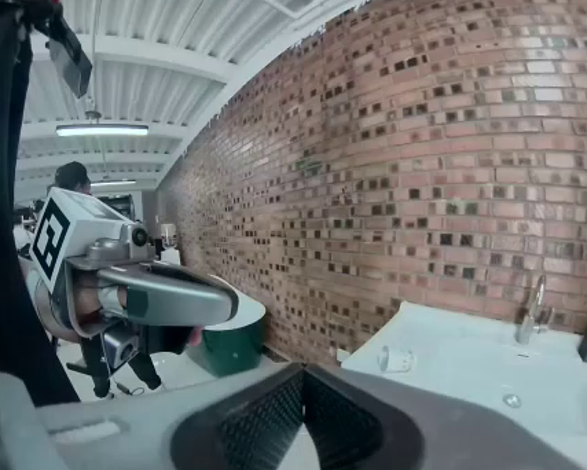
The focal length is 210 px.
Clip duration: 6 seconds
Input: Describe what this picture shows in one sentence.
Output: A wide-angle view of a room with a brick wall, showing a white sink with a cup on it, a hand-held gripper device with a black and white marker on the left, and a person in the background.
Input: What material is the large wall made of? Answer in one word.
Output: Brick
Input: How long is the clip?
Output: 6 seconds
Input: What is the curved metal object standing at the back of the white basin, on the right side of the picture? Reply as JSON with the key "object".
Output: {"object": "faucet"}
Input: Distance of the spot at pixel (260, 166) from the lens?
Output: 154 cm
